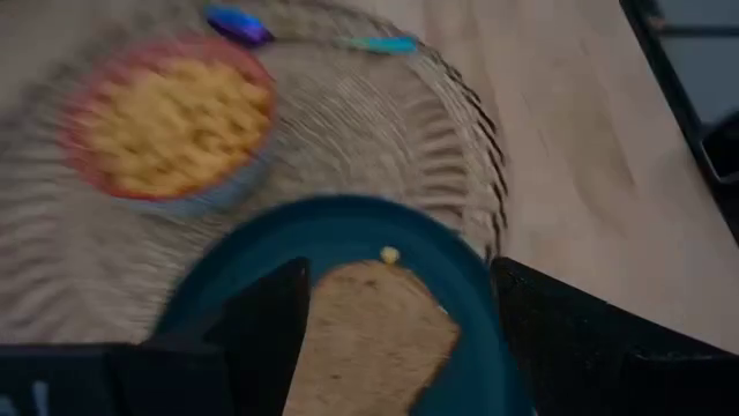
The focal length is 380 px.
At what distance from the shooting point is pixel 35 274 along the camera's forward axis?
23.4 cm

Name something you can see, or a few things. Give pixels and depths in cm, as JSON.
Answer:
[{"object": "toast slice", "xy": [367, 338], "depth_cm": 21.0}]

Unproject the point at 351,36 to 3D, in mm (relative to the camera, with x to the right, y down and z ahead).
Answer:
(-18, -155, 329)

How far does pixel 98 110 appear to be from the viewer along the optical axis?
222mm

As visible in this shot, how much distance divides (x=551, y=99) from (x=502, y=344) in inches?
8.54

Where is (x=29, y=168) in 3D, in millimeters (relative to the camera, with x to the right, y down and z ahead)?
(-245, -31, 265)

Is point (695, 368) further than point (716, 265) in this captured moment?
No

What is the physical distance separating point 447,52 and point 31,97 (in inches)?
13.35

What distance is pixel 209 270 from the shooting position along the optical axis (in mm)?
213

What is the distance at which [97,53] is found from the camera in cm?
31.0

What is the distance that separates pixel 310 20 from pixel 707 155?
34.2cm

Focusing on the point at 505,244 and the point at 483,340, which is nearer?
the point at 483,340

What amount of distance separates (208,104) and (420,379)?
19.6 cm

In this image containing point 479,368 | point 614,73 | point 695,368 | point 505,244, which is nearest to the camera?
point 695,368

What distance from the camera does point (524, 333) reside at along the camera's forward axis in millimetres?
87

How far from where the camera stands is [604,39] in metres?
0.348

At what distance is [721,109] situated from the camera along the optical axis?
31.5 centimetres

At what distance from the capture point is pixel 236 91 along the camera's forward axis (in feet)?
0.736
